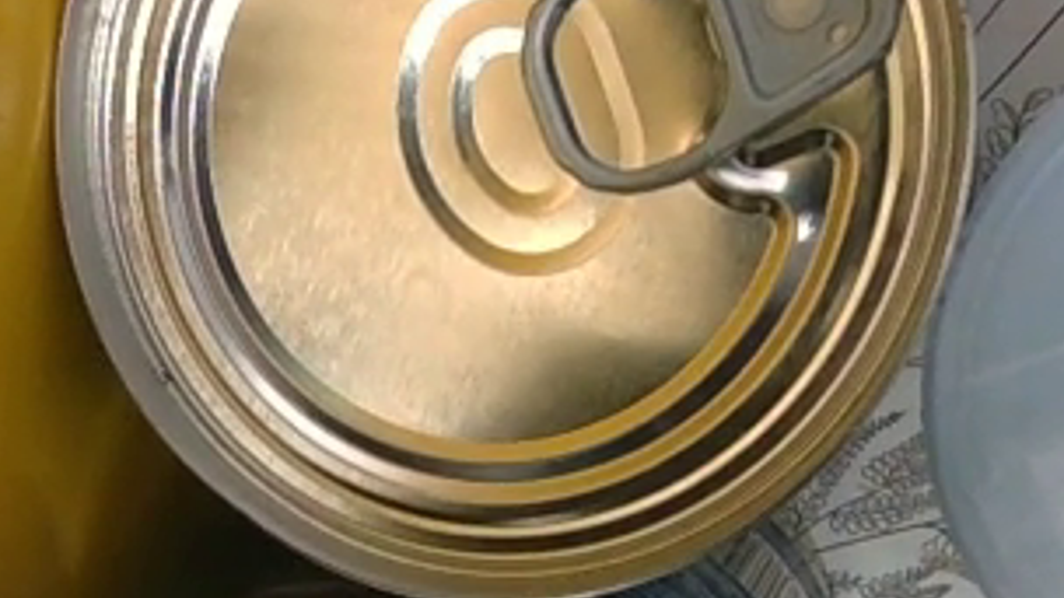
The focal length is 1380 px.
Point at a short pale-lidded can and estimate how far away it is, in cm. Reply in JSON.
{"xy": [519, 89], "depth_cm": 12.6}
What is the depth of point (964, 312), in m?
0.13
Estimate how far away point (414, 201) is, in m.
0.13
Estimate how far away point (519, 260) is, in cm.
12.8
